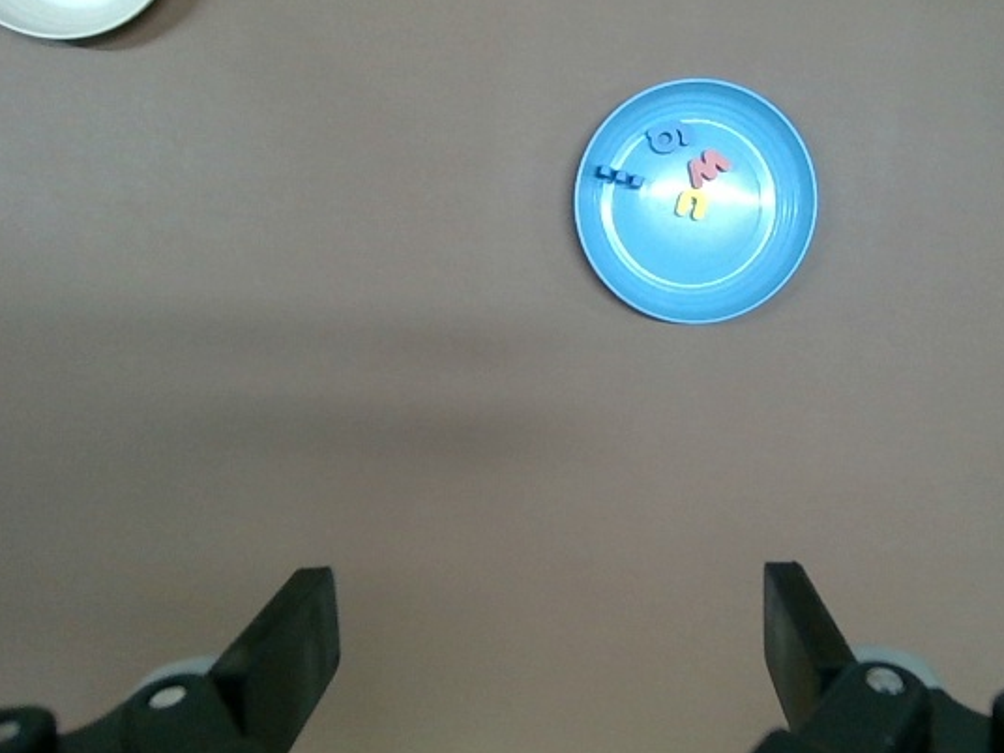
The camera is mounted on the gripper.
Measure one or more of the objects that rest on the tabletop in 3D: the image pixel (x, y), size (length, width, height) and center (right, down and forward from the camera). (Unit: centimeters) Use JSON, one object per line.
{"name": "blue plate", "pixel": [695, 199], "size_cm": [19.4, 19.1, 1.8], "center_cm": [15.8, -14.2, 57.3]}

